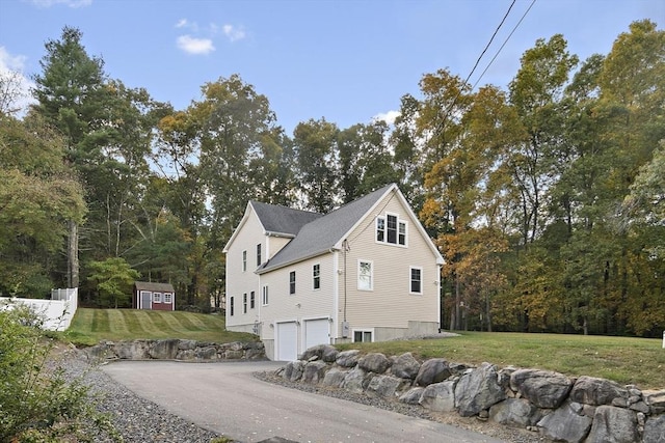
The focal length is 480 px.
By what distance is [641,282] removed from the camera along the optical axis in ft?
87.0

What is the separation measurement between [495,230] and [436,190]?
4.37 meters

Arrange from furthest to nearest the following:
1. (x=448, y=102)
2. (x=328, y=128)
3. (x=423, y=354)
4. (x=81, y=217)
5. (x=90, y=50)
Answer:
1. (x=328, y=128)
2. (x=90, y=50)
3. (x=448, y=102)
4. (x=81, y=217)
5. (x=423, y=354)

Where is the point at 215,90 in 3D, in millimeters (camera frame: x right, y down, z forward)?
(-10713, -11999, 43594)

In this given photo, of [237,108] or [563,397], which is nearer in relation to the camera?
[563,397]

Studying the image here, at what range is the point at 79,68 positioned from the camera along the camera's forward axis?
3438 cm

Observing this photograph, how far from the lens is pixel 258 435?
732 cm

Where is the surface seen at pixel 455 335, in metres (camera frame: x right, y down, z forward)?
(5.62, 5.22, 21.72)

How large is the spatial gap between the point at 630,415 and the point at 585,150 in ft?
83.4

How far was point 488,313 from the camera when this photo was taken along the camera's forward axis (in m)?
29.9

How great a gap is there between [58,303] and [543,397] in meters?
20.2

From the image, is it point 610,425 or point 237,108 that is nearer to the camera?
point 610,425

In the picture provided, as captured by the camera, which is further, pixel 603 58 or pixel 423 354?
pixel 603 58

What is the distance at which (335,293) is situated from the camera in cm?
1942

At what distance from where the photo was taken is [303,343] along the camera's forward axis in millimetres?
21297

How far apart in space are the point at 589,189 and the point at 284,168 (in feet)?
81.5

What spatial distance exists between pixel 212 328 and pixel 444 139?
1951cm

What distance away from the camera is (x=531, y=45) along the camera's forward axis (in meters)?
31.7

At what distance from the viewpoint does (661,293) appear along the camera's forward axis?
84.1ft

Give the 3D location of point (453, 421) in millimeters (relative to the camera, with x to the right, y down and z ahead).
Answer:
(2302, 3814, 9047)

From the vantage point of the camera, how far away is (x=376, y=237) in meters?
21.0

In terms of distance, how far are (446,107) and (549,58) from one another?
802cm

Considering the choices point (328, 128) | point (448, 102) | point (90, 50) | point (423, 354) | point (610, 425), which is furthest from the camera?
point (328, 128)
